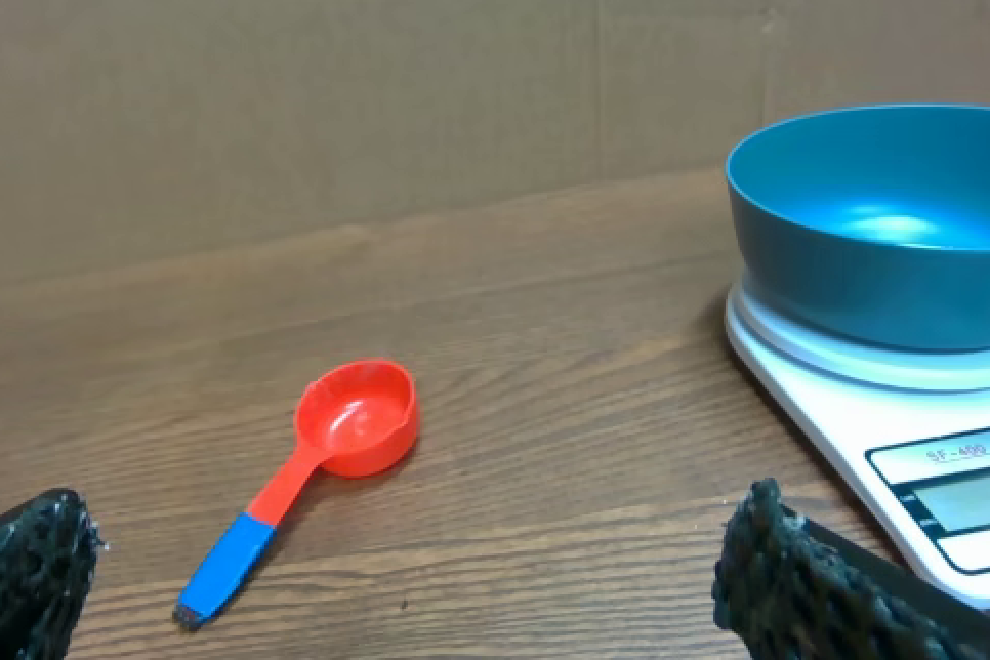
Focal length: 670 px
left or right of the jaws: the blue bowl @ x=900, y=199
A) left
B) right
B)
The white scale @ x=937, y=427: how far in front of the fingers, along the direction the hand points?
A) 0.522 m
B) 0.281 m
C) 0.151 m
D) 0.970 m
C)
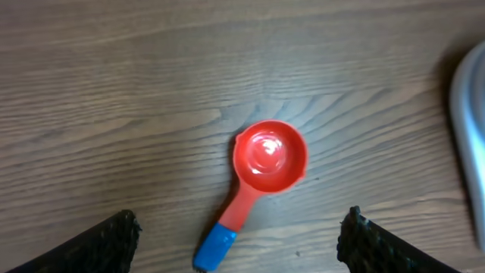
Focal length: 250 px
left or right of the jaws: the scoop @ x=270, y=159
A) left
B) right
B)
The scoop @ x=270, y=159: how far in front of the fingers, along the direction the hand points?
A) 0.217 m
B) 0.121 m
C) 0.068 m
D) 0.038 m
B)
